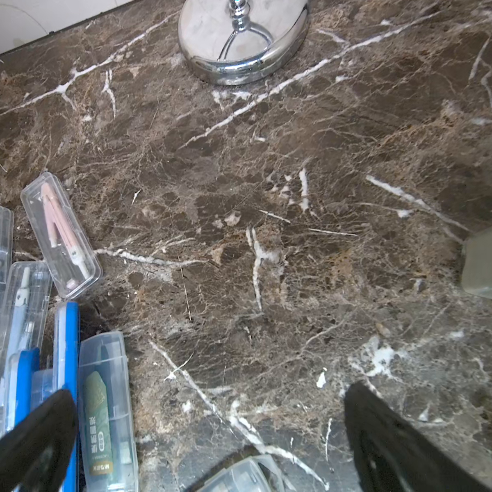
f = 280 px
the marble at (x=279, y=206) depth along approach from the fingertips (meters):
0.182
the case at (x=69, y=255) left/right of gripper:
left
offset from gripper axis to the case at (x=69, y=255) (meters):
0.147 left; 0.049 down
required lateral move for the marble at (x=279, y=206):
right
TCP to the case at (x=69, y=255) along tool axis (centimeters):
18.8
